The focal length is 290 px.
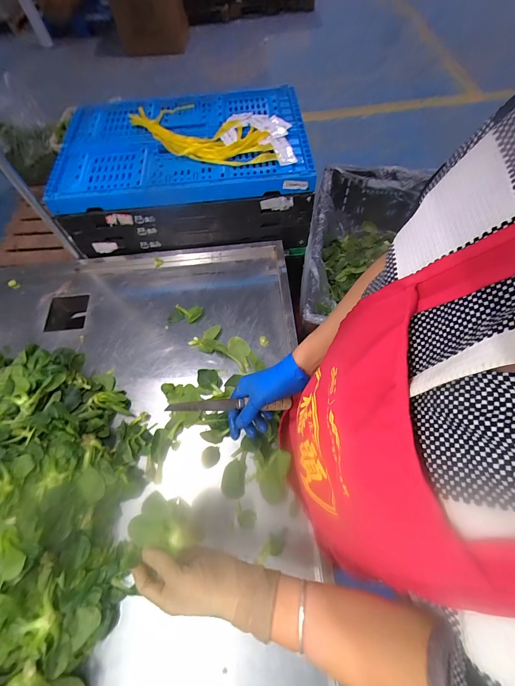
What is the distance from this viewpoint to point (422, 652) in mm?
265

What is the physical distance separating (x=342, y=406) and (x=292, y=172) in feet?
1.76

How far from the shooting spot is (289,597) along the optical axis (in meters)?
0.33

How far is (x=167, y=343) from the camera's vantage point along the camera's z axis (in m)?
0.65

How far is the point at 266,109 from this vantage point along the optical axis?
0.67 meters

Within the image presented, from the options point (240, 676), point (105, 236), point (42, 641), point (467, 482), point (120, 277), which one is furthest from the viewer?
point (120, 277)

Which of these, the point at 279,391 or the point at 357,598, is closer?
the point at 357,598

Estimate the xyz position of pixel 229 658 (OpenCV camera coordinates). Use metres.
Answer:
(-0.042, 0.460, 0.425)

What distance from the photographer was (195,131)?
659 mm

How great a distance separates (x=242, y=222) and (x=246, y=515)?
0.60m

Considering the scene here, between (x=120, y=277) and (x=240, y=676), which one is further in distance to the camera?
(x=120, y=277)

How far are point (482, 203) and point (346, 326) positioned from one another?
144 mm

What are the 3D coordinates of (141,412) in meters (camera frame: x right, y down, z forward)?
(-0.232, 0.139, 0.584)

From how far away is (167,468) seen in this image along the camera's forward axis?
54.5 cm

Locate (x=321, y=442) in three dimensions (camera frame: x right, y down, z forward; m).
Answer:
(0.068, 0.106, 0.310)

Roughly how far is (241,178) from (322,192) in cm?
31.7

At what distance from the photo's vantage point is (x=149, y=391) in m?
0.61

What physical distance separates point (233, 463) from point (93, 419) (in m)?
0.27

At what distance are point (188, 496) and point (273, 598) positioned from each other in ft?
0.80

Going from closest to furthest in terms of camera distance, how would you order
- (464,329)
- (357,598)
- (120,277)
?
(464,329) < (357,598) < (120,277)

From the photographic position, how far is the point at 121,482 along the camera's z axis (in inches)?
19.45

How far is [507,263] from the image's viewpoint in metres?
0.17

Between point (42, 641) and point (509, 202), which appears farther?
point (42, 641)
